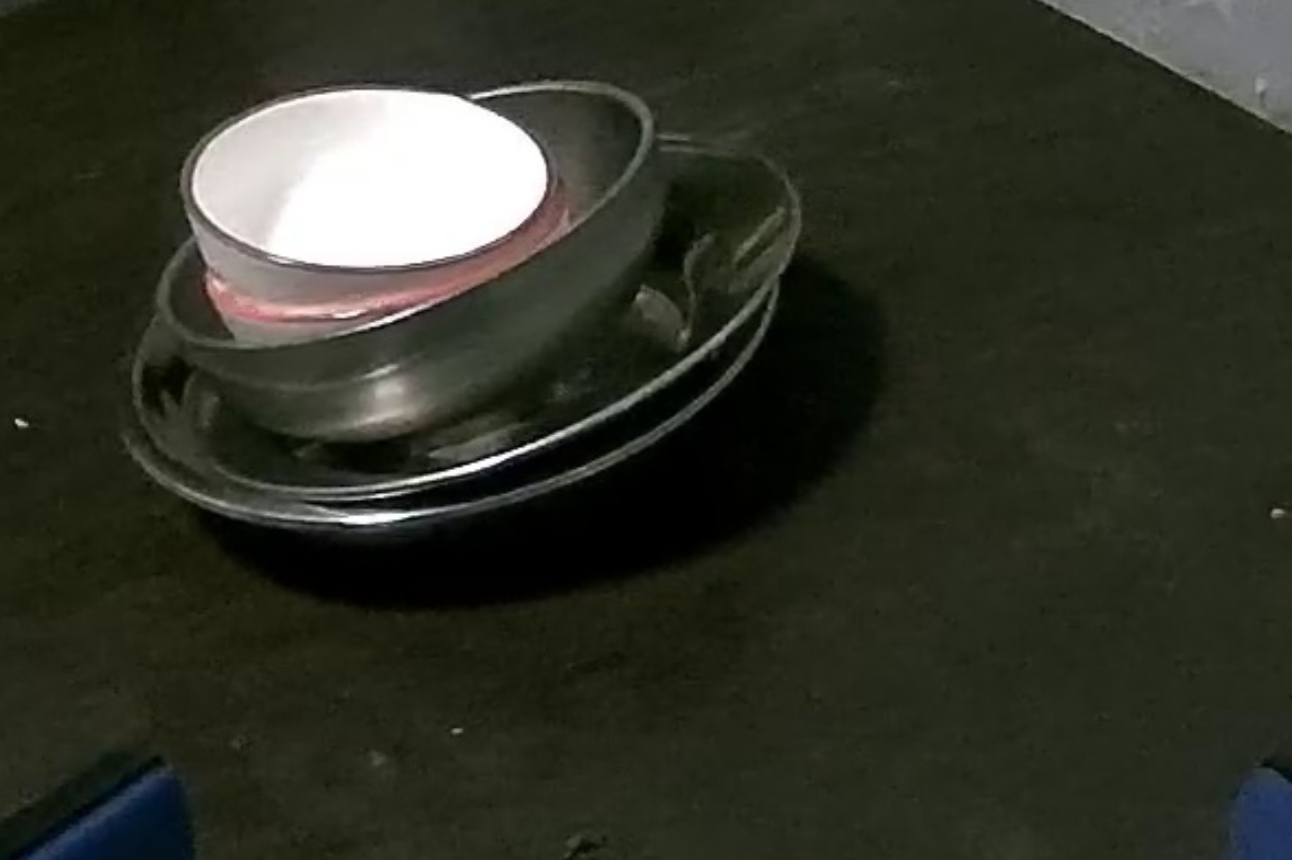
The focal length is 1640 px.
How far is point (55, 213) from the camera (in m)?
0.554
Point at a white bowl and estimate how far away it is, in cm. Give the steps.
Position in the image: (332, 194)
Edge pixels: (187, 213), (551, 175)
Apparent span = √((551 − 187)² + (213 − 175)²) = 366 px
Physical span ≈ 8.8 cm
Distance = focal length × physical span / apparent span = 1640 × 8.8 / 366 = 39.4 cm
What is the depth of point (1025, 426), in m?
0.390
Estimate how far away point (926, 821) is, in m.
0.294
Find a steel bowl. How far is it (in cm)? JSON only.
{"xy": [404, 371], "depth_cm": 34.7}
